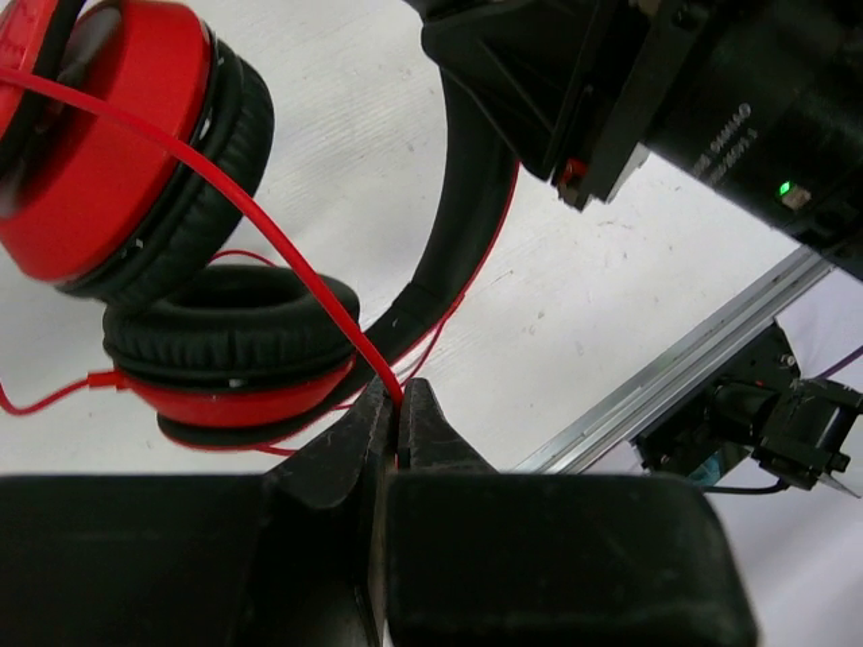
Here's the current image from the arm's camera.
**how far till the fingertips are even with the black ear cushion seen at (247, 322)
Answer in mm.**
23 mm

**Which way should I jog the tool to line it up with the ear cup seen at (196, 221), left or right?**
left

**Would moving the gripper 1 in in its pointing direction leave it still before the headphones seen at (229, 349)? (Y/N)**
N

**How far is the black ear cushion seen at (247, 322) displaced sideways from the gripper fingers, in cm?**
left: 4.9 cm

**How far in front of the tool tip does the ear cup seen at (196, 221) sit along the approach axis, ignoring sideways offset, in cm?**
2.6 cm

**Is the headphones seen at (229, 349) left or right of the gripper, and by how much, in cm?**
left: 5.3 cm

